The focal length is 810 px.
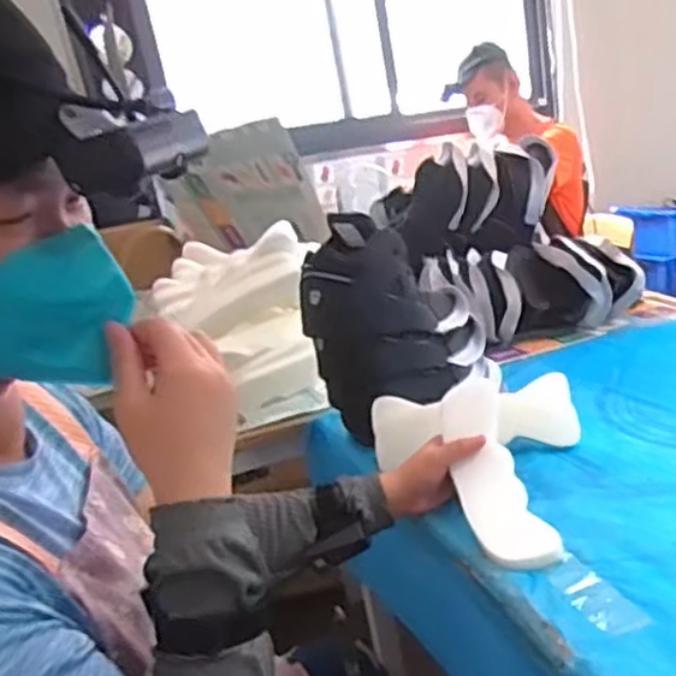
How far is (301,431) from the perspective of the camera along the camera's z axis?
1.36 m

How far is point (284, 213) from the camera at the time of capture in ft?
6.21

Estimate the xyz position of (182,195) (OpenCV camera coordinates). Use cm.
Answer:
(-39.9, -36.9, 239.4)

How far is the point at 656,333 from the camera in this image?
1.41 metres

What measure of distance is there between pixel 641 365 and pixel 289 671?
708 mm

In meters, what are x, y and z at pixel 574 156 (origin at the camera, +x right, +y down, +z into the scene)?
(0.737, -0.551, 2.512)

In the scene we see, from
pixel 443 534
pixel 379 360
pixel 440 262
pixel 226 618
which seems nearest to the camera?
pixel 226 618

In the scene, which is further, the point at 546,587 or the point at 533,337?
the point at 533,337

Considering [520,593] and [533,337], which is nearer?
[520,593]

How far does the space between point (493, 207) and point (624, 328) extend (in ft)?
1.12

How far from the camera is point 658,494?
84.4cm

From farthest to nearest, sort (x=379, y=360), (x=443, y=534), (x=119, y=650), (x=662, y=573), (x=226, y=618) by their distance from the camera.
(x=379, y=360) > (x=443, y=534) > (x=662, y=573) > (x=119, y=650) > (x=226, y=618)

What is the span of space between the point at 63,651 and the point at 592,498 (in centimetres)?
57.2

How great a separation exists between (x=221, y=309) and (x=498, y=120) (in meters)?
1.48

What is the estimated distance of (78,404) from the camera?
0.82 metres

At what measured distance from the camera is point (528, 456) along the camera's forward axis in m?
1.00

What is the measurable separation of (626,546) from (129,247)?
1.52 m

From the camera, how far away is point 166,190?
2362mm

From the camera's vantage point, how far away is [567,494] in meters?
0.89

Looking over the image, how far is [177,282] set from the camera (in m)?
1.55

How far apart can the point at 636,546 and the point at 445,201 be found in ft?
3.10

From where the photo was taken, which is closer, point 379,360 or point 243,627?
point 243,627

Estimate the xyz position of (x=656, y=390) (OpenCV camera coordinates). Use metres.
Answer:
(0.469, 0.076, 1.137)
